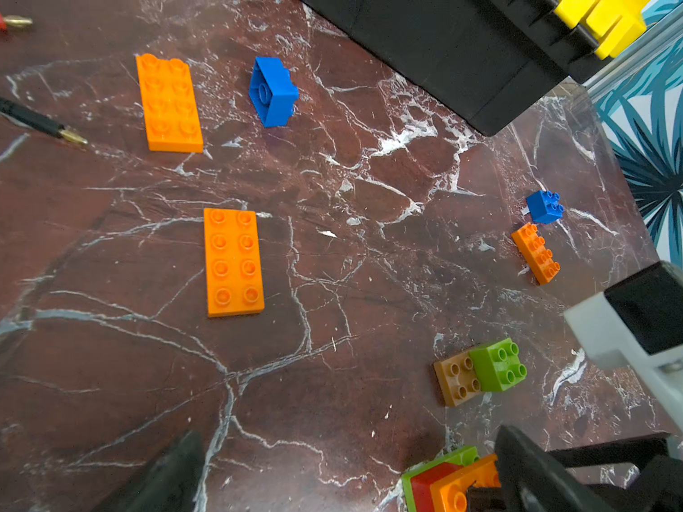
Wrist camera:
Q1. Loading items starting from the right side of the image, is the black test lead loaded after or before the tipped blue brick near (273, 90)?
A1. after

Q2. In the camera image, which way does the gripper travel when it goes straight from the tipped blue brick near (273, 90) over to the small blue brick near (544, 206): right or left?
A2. right

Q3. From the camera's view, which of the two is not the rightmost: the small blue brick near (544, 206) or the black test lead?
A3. the black test lead

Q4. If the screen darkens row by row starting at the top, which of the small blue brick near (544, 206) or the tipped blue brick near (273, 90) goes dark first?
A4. the tipped blue brick

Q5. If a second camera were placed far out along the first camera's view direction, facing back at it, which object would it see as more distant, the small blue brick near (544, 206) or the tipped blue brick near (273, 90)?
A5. the tipped blue brick

